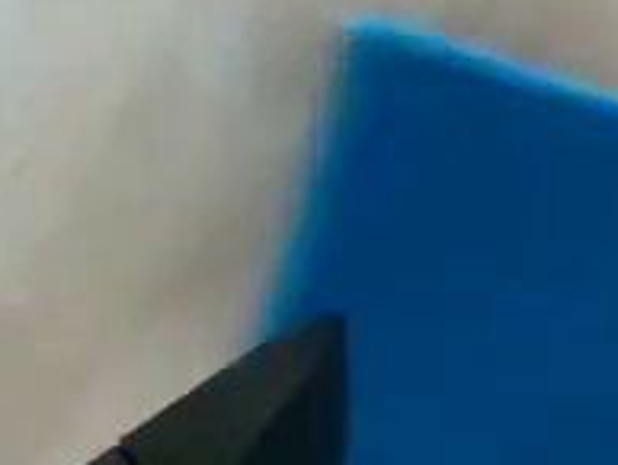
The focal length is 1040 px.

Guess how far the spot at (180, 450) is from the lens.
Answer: ~7.7 cm
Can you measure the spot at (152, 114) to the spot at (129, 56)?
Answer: ~0.8 cm
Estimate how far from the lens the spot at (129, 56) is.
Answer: ~14.5 cm
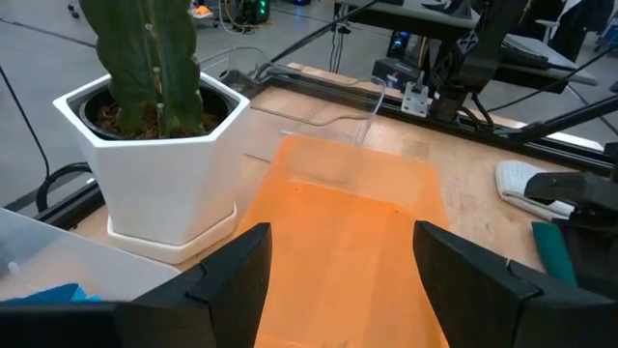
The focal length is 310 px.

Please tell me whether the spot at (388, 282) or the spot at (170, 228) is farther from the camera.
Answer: The spot at (388, 282)
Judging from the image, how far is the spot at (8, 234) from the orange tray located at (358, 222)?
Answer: ~31.5 cm
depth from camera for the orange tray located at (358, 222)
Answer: ~37.2 cm
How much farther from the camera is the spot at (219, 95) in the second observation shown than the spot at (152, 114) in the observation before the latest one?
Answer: 14.4 cm
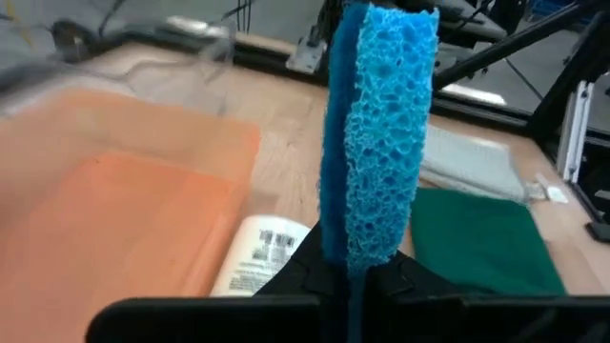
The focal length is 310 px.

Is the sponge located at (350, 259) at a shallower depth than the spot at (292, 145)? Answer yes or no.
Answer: Yes
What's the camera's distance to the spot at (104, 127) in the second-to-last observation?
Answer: ~23.8 cm
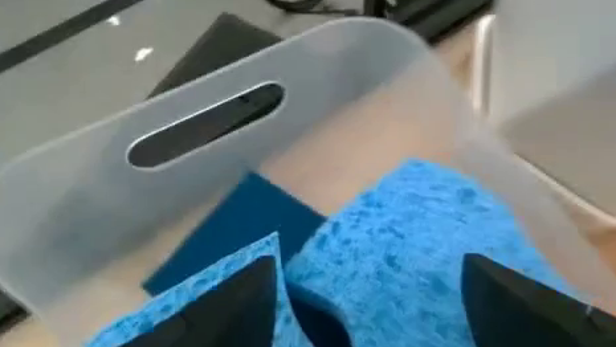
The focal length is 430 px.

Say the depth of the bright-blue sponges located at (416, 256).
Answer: ~12.2 cm
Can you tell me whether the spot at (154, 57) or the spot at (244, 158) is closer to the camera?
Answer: The spot at (244, 158)
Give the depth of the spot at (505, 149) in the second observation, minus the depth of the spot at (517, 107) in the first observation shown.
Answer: 44.4 cm
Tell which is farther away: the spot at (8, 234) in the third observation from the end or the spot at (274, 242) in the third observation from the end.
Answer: The spot at (274, 242) in the third observation from the end
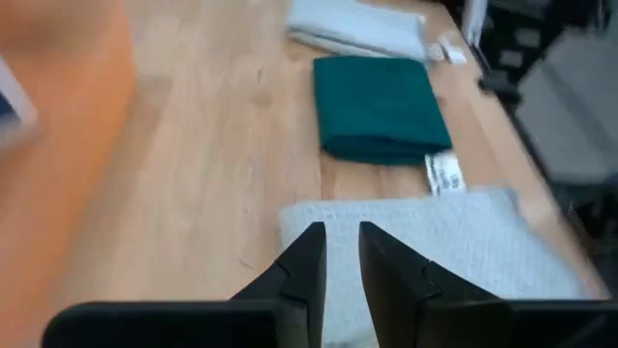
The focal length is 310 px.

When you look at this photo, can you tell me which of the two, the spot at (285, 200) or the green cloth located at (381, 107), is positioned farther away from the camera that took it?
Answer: The green cloth located at (381, 107)
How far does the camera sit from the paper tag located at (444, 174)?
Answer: ~28.3 cm
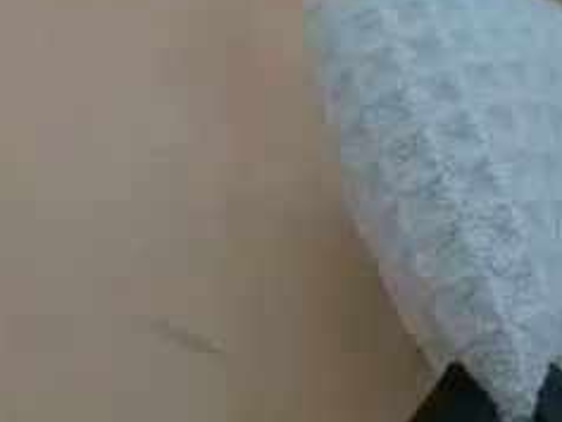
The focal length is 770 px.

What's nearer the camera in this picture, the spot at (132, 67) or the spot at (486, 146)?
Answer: The spot at (486, 146)
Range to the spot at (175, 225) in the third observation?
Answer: ~26.2 cm
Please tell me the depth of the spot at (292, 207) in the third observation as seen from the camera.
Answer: ~30.2 cm
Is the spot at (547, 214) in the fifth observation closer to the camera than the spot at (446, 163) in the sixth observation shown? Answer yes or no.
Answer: No
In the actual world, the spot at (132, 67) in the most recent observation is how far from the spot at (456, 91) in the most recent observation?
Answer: ~9.3 cm
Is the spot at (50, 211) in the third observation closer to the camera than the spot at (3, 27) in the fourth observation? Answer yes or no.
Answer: Yes
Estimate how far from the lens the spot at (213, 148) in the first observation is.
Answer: ~14.9 cm
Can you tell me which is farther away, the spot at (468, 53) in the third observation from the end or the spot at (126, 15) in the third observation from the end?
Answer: The spot at (126, 15) in the third observation from the end
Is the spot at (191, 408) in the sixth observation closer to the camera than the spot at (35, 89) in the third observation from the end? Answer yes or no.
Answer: Yes
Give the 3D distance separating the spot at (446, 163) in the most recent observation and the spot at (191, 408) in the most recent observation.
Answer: ~7.8 cm
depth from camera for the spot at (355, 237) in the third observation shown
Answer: ~7.2 cm
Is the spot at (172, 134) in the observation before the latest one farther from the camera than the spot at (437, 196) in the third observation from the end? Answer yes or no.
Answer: Yes
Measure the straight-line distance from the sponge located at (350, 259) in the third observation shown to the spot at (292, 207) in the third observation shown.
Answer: ~23.0 cm
